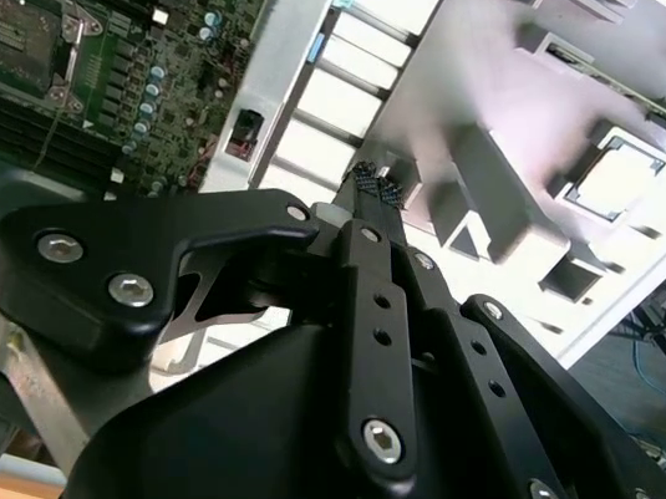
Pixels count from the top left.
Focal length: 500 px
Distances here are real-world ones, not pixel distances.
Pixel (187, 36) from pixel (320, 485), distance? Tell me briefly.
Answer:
Around 301 mm, point to point.
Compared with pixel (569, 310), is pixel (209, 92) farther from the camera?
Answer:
Nope.
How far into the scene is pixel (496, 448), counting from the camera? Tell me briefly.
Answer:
72 mm, roughly.
